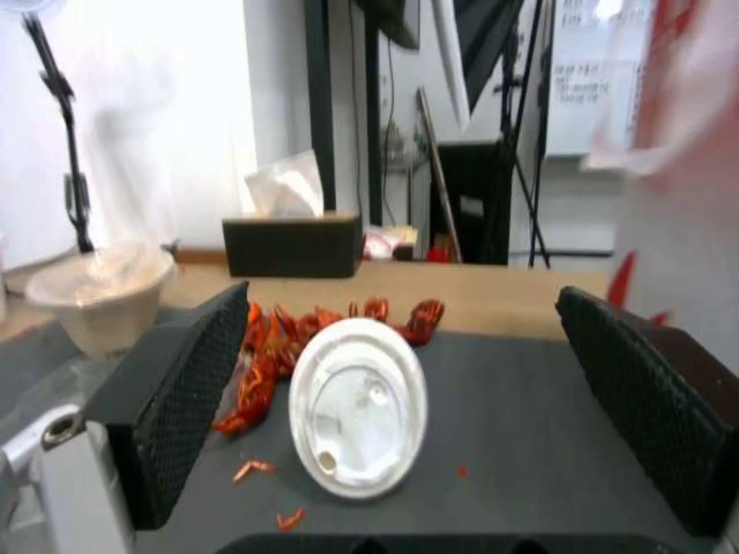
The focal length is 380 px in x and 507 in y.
What's the distance from my viewpoint to the point at (347, 282)?
24.5 inches.

Tell me the distance between the point at (720, 442) and the lid located at (359, 404).
7.2 inches.

How far away from the viewer does the lid located at (359, 404) sit?
9.2 inches.

Find the distance between the point at (720, 442) and the camera.
2.7 inches.

Depth of the point at (466, 468) from the viewer?
10.7 inches.

Depth of the point at (442, 388) from the viewer?
14.0 inches.

In this picture, how far from the camera is the point at (232, 75)?
27.9 inches.

distance the point at (482, 59) and the point at (414, 292)
30.7 inches.

